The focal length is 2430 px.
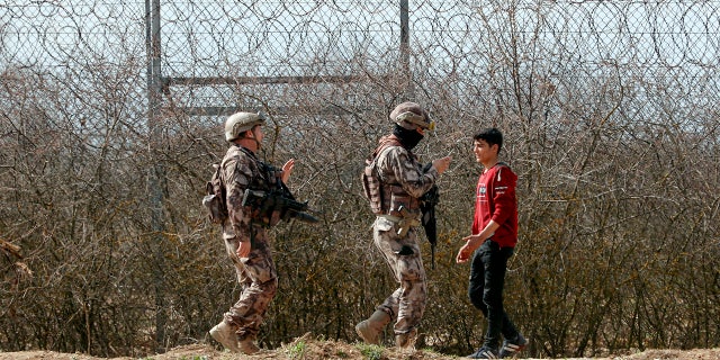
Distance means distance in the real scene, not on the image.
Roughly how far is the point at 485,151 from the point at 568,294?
3075 mm

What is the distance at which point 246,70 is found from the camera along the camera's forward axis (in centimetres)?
1744

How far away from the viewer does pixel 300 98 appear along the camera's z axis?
56.7 ft

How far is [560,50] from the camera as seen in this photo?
17.2 m

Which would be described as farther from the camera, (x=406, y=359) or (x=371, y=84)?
(x=371, y=84)

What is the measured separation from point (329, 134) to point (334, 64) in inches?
26.9

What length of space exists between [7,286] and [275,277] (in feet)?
12.8

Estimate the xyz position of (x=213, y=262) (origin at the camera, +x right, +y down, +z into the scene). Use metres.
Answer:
(-1.00, 0.57, 16.62)

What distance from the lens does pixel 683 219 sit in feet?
56.3

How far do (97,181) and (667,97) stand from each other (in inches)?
162

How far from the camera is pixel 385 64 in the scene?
1731cm

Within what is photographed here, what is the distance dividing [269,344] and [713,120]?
355cm

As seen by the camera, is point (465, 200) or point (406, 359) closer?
point (406, 359)

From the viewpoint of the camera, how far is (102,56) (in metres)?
17.5

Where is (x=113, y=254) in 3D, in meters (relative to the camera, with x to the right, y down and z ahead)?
(-1.74, 0.53, 17.09)

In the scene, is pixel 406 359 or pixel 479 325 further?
pixel 479 325

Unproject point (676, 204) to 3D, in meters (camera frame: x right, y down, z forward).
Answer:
(2.22, 0.17, 17.06)

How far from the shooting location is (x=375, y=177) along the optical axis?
46.1 ft

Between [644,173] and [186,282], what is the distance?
3.29 metres

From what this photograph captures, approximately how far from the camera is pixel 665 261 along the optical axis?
17187mm

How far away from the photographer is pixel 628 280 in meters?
16.8
